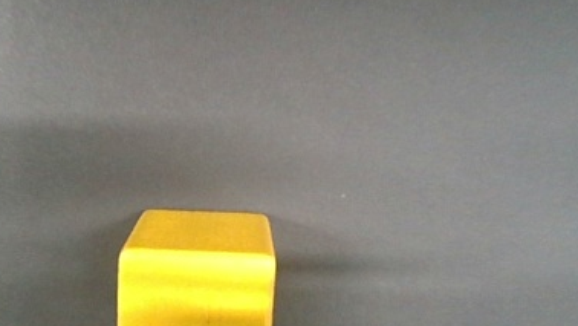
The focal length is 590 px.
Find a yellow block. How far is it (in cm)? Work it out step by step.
Pixel: (196, 285)
Opposite edges: (119, 299), (273, 306)
Span in the image = √((273 − 119)² + (306 − 299)²) = 154 px
True span ≈ 4.8 cm
Distance from the camera = focal length × true span / span in the image = 590 × 4.8 / 154 = 18.4 cm
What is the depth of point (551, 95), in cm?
22.6
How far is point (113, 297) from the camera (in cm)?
24.1
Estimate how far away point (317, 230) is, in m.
0.235
